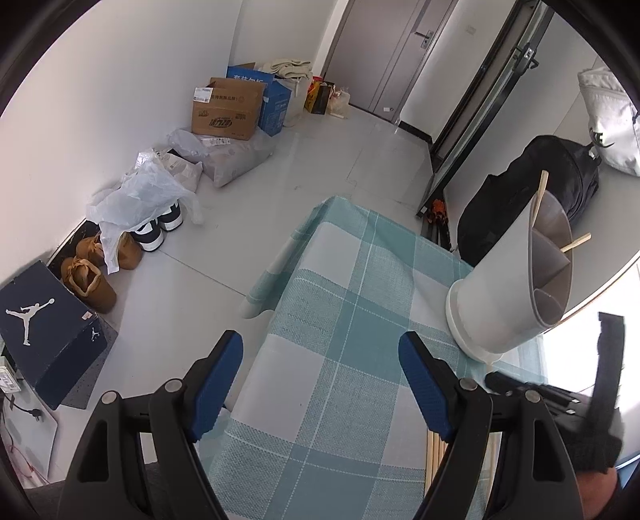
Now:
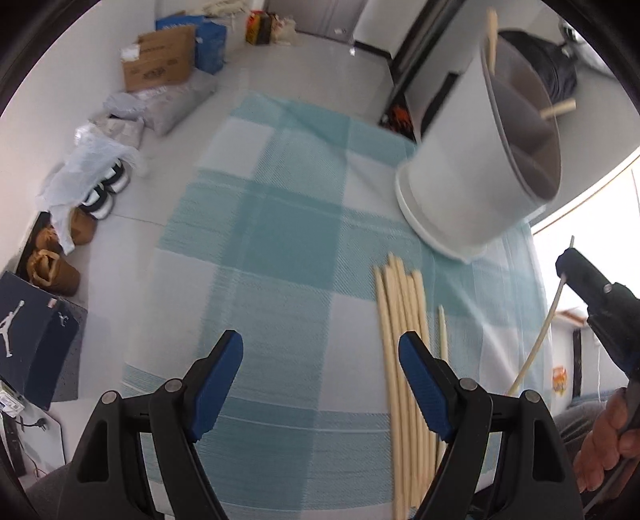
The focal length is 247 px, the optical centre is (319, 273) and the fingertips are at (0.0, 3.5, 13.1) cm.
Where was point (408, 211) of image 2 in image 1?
[453, 325]
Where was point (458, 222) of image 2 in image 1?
[488, 338]
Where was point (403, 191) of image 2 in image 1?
[452, 309]
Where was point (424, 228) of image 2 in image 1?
[463, 339]
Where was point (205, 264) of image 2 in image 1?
[315, 355]
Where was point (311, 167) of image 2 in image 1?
[388, 283]
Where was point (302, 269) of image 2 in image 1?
[381, 366]
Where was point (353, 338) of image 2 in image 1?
[409, 418]
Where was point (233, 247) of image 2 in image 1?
[334, 344]
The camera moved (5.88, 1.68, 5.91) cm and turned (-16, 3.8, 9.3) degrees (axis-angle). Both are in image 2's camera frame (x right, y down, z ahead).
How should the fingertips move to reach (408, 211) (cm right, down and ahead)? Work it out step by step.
Same point in image 1: (453, 325)
Lens distortion: too large to triangulate
Estimated depth ~ 18.7 cm
Right of the camera ~ 7.2 cm
Down from the camera ~ -5.0 cm
Offset = (right, down, depth) - fingertips = (7.2, -5.0, 18.7) - (0.0, 3.5, 13.1) = (7.2, -8.5, 5.6) cm
Between the fingers? no
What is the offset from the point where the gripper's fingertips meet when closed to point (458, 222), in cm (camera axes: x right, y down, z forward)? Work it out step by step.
Same point in image 1: (488, 338)
Lens distortion: too large to triangulate
Estimated depth ~ 15.9 cm
Right of the camera ~ 10.3 cm
Down from the camera ~ -3.8 cm
Offset = (right, down, depth) - fingertips = (10.3, -3.8, 15.9) - (0.0, 3.5, 13.1) = (10.3, -7.3, 2.8) cm
Between the fingers? no
